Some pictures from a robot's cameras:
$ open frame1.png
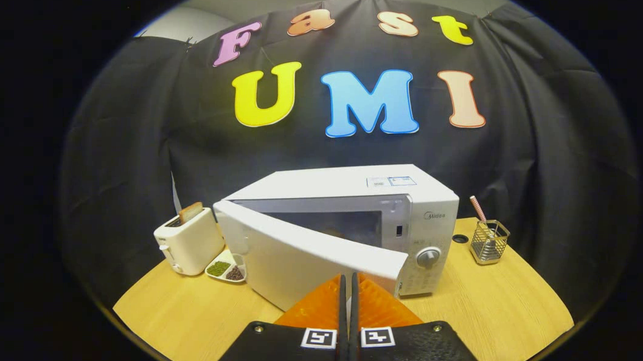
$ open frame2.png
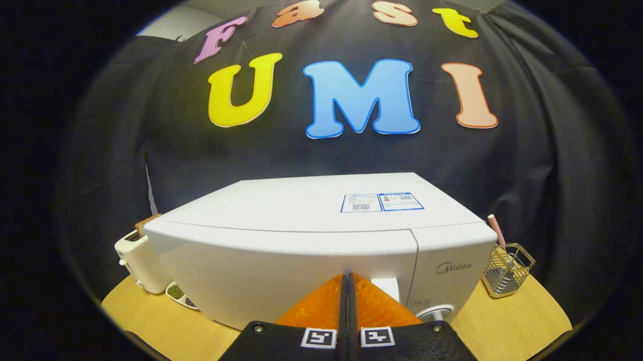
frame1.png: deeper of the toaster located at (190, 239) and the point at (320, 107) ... the point at (320, 107)
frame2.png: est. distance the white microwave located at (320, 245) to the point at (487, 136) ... 0.683 metres
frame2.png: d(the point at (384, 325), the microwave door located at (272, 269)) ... 0.096 metres
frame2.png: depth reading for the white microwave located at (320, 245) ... 0.130 metres
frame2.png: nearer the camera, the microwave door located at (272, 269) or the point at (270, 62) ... the microwave door located at (272, 269)
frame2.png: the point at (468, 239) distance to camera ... 0.108 metres
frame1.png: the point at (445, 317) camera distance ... 0.223 metres
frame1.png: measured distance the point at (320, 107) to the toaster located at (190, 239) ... 0.679 metres
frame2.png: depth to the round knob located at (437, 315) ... 0.121 metres
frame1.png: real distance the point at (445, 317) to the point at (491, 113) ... 0.844 metres
